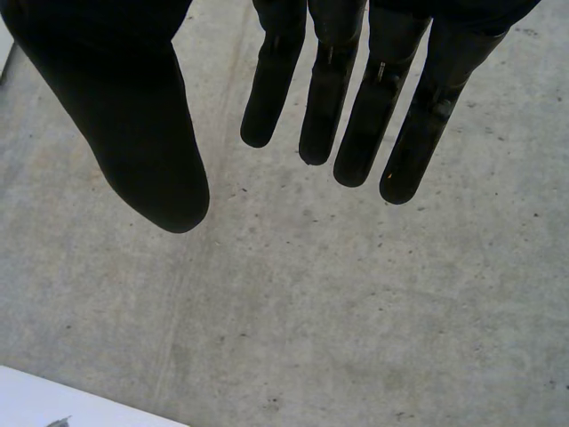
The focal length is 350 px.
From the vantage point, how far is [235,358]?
60.9cm

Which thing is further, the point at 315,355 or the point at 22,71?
the point at 22,71

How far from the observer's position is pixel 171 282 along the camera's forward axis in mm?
657

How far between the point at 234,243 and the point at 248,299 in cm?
10.5

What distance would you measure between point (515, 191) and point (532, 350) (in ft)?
0.834

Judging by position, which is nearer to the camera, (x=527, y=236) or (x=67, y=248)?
(x=527, y=236)

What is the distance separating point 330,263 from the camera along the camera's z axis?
0.615 metres

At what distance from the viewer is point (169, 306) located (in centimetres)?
64.8

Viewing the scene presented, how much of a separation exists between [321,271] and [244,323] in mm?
165

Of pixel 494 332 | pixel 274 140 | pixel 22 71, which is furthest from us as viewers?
pixel 22 71

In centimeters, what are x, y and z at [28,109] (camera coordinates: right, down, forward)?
(-58.3, -23.2, 79.9)

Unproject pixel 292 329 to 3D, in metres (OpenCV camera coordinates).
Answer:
(0.020, 0.205, 0.603)

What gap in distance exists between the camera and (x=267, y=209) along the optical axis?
655 millimetres

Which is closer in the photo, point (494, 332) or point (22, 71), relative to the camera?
point (494, 332)

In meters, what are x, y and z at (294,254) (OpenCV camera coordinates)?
(0.024, 0.079, 0.629)

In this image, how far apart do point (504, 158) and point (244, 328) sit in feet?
1.770

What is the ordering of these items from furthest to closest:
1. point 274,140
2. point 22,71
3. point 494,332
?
point 22,71 → point 274,140 → point 494,332

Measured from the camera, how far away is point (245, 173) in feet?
2.220

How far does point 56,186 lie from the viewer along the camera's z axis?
29.23 inches

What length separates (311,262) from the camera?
621 millimetres

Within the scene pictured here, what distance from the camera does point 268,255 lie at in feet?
2.087

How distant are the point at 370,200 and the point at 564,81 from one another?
397 millimetres

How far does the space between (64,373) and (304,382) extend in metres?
0.455
